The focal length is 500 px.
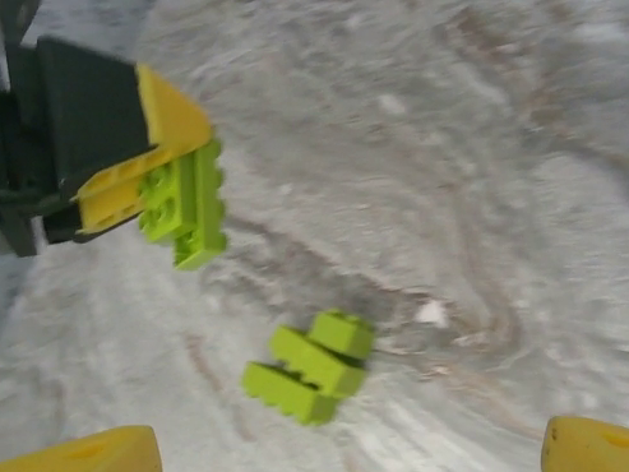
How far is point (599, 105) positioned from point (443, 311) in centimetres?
16.5

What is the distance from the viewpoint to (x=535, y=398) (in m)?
0.269

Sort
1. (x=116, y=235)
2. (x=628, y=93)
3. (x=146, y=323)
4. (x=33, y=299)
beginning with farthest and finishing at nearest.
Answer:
(x=33, y=299) > (x=116, y=235) > (x=146, y=323) > (x=628, y=93)

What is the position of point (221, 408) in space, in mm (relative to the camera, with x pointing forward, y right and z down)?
(391, -73, 136)

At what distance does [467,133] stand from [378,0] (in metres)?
0.181

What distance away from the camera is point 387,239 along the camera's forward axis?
362 millimetres

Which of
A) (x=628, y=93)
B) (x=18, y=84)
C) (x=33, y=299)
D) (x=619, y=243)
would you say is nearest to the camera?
(x=18, y=84)

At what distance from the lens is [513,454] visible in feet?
0.869

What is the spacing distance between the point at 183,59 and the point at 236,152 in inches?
7.60

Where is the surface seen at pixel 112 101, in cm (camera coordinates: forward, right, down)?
(20.1, -7.8, -5.2)

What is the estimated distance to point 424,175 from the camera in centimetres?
36.3

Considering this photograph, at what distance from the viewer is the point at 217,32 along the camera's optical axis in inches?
23.15

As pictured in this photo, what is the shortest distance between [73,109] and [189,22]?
49.6 centimetres

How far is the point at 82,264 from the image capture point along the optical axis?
57.2 cm

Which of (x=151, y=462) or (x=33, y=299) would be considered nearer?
(x=151, y=462)

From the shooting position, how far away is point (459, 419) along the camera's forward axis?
0.288 m

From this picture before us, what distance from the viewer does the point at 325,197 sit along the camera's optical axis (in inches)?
16.07

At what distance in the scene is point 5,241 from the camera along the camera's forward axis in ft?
0.703

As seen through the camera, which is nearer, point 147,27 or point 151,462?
point 151,462

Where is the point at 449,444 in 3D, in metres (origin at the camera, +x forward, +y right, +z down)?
(0.286, 0.080, 0.124)

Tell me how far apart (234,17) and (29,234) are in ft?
1.463

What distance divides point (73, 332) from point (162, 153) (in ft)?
1.313
